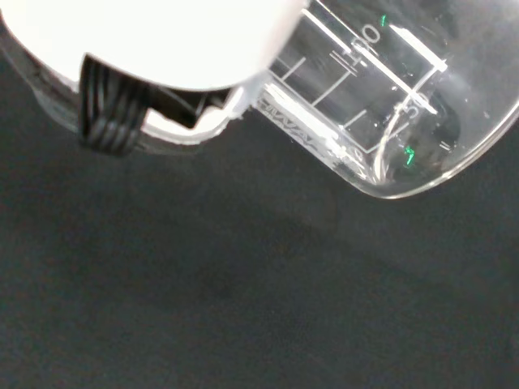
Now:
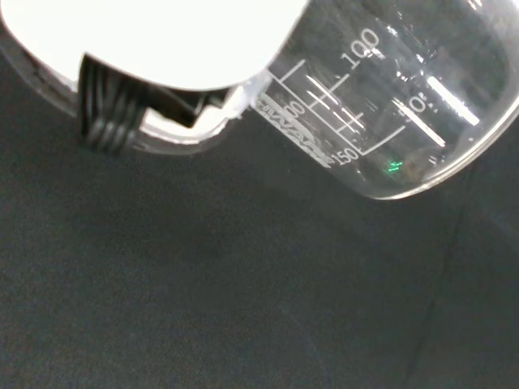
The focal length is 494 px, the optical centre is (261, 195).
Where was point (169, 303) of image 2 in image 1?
[175, 354]
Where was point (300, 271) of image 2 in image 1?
[331, 310]
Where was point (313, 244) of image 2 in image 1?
[344, 278]
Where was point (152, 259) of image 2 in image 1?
[153, 304]
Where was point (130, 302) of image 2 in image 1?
[131, 355]
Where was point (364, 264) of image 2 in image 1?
[411, 300]
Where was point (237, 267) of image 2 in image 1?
[254, 309]
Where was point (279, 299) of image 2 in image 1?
[309, 345]
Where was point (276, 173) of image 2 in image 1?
[291, 199]
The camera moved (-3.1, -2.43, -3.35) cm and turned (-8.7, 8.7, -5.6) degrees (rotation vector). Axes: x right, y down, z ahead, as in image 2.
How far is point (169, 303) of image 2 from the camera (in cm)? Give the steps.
Match in image 1: (175, 354)
Lens distortion: small
With the camera's turn undone = (175, 354) rotated by (8.7, -8.7, 5.6) degrees = (88, 266)
Shift in x = 88 - 169 = -81 px
Pixels from centre = 88 - 261 = -173 px
Depth = (focal length * move right - pixels from centre * move ahead) / shift = (494 * (-3.1) - (-173) * (-3.35)) / (-81) = (-1531.4 - 579.55) / (-81) = -2110.95 / (-81) = 26.1 cm
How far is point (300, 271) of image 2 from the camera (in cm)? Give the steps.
Match in image 1: (331, 310)
Lens distortion: small
With the camera's turn undone = (331, 310) rotated by (8.7, -8.7, 5.6) degrees = (247, 235)
Shift in x = 247 - 300 = -53 px
Pixels from centre = 247 - 261 = -14 px
Depth = (focal length * move right - pixels from centre * move ahead) / shift = (494 * (-3.1) - (-14) * (-3.35)) / (-53) = (-1531.4 - 46.9) / (-53) = -1578.3 / (-53) = 29.8 cm
